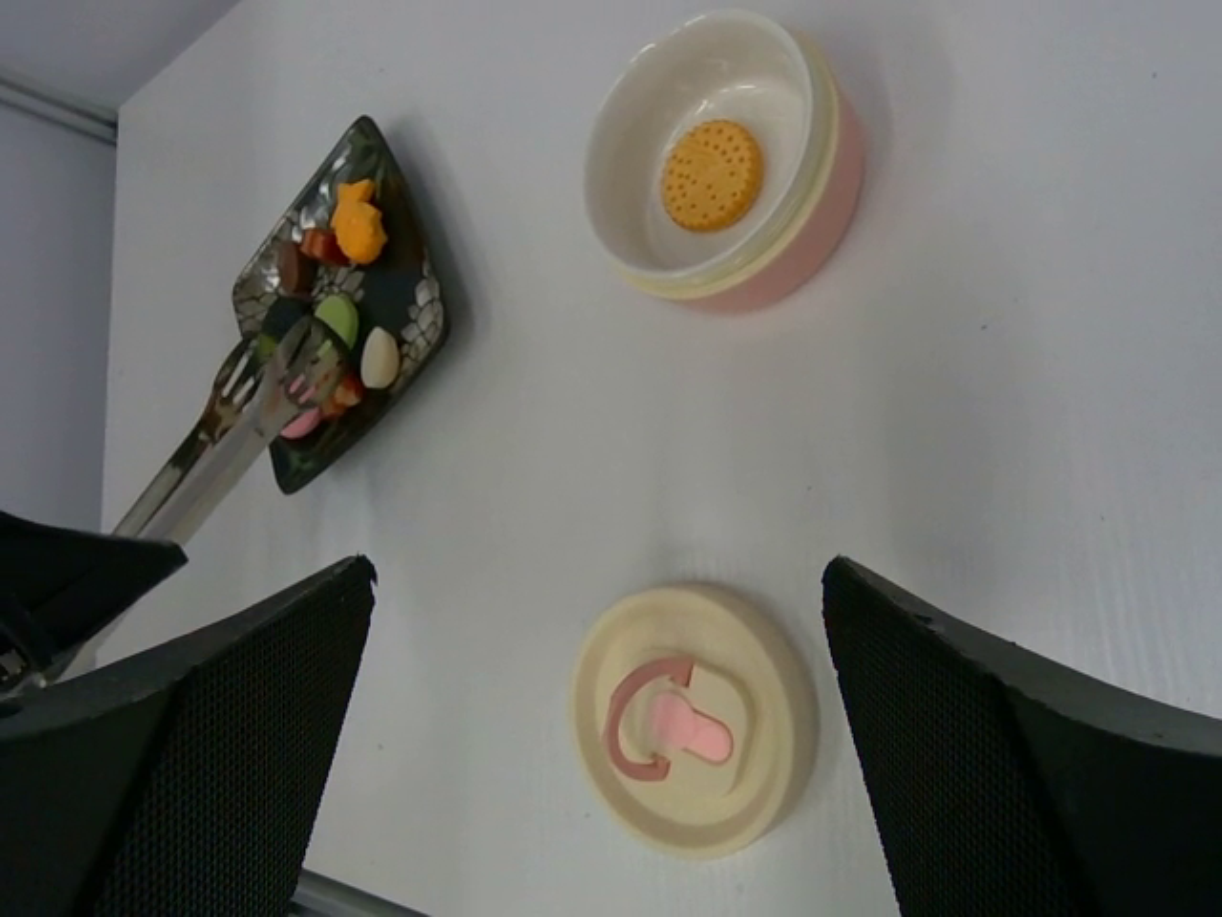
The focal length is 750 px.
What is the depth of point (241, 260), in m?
0.617
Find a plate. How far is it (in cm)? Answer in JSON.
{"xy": [396, 291], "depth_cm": 47.5}
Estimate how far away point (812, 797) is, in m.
0.304
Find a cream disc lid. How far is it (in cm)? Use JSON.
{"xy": [694, 698], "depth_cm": 32.0}
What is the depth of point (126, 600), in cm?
36.7
